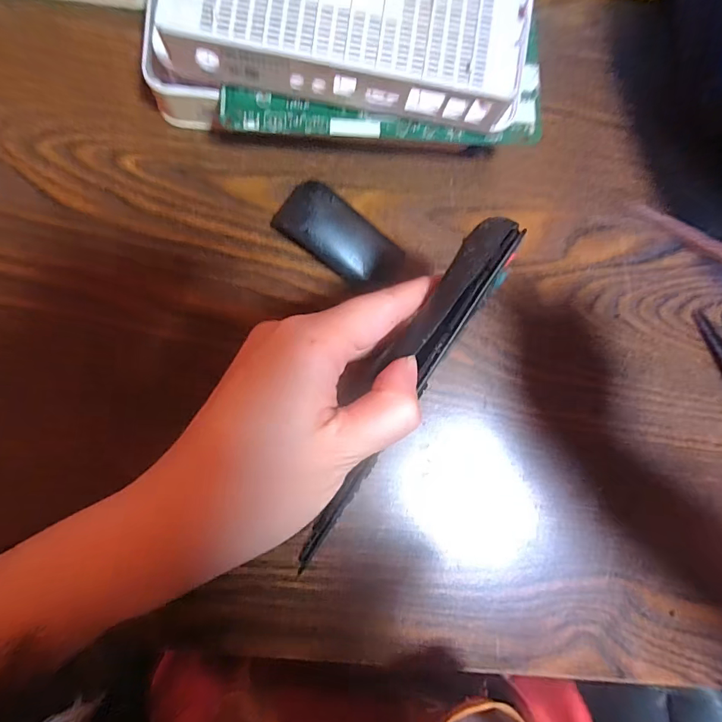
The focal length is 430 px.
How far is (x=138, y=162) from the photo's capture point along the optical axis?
9.08 inches

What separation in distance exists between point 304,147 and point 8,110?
5.97 inches

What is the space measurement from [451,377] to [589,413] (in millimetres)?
85

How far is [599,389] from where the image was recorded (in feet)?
0.82

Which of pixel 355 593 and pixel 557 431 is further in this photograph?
pixel 557 431

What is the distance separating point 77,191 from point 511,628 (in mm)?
326

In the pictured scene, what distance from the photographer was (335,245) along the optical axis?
0.23m

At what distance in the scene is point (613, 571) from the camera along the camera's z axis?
0.24 metres

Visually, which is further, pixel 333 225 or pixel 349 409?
pixel 333 225

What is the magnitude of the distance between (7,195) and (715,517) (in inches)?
16.79

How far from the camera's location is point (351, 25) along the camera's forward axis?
210 millimetres

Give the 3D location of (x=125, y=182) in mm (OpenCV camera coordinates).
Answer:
(-125, -95, 228)

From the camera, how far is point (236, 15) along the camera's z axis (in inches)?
8.05

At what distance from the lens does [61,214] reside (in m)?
0.22

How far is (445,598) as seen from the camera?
0.748 feet

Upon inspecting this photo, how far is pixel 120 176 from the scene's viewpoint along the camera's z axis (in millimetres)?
227

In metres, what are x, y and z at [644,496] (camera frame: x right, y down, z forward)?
(0.163, 0.078, 0.248)

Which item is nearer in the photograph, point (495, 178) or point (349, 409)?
point (349, 409)

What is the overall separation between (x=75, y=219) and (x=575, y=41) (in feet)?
1.03

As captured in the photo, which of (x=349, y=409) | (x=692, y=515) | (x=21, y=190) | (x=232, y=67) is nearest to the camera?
(x=349, y=409)

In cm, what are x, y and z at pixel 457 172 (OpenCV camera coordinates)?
(5.6, -11.1, 25.2)

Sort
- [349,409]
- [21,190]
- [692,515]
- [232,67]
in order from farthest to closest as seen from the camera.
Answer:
1. [692,515]
2. [21,190]
3. [232,67]
4. [349,409]

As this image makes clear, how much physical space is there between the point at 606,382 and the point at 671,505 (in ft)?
0.27
